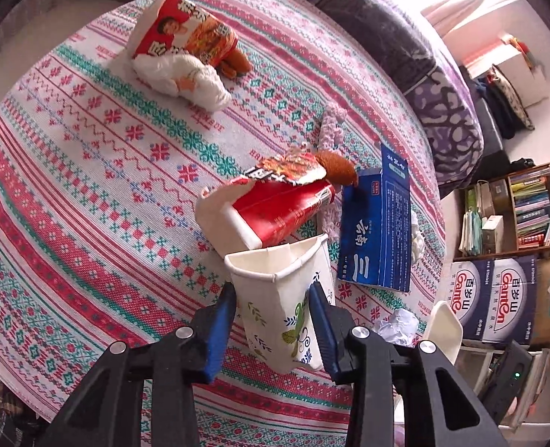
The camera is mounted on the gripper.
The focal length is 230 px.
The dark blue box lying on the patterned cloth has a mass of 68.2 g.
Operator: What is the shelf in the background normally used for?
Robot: It is normally used for storing and displaying things such as books.
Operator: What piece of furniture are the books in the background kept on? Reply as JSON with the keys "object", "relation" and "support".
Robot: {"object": "books", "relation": "on", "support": "wooden shelf"}
Operator: What distance is the red carton located at (277, 206) from the camera at in mm?
Robot: 145 millimeters
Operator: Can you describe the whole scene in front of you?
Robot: My dark gripper is around a white, cup-like container with a leafy pattern, above a patterned cloth in red, white and green. Red and white packages, a dark blue box and some crumpled white pieces lie on the cloth. In the background there are a dark patterned cushion or seat, a shelf of books and some boxes.
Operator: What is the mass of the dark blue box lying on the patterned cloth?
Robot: 68.2 g
